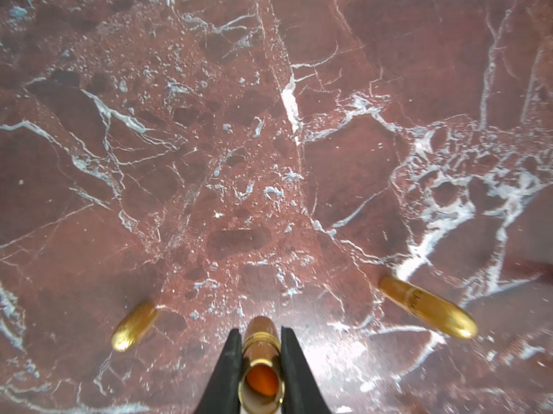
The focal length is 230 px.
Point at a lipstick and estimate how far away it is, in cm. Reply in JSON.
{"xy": [260, 353], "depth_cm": 7.7}
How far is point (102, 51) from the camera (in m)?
0.18
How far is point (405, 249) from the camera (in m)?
0.20
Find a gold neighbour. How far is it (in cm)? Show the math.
Pixel: (133, 326)
Opposite edges: (124, 318), (143, 336)
Size in pixels = √((143 - 124)² + (336 - 318)²) = 26 px
Physical size ≈ 1.8 cm
Depth = focal length · physical size / size in pixels = 230 · 1.8 / 26 = 15.9 cm
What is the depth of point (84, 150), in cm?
18.2
